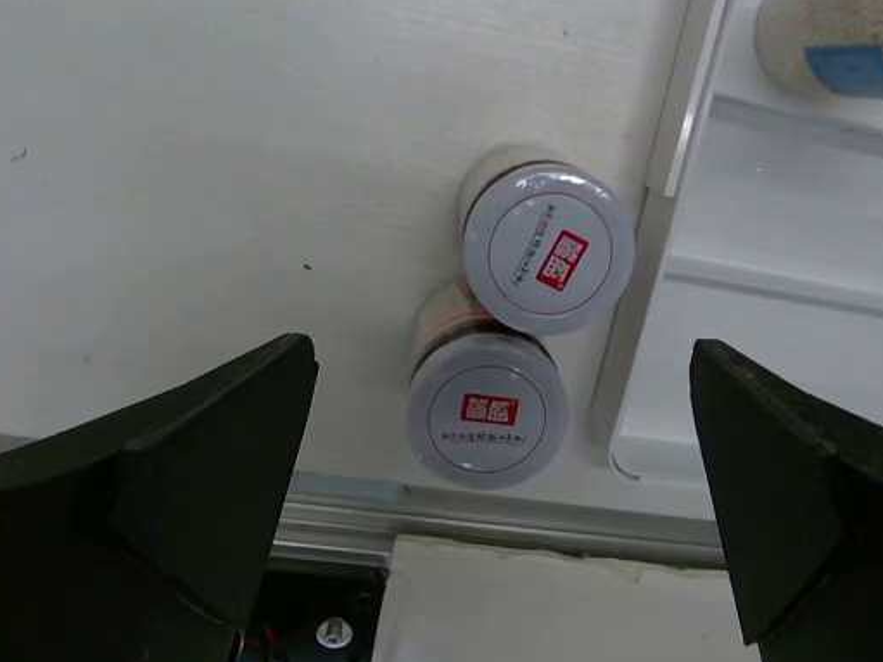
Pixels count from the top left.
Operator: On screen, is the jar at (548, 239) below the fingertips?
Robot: No
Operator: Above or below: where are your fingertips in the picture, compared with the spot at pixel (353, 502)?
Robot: Above
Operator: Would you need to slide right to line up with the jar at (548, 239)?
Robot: Yes
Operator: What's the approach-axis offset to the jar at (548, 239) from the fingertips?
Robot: Around 8.0 cm
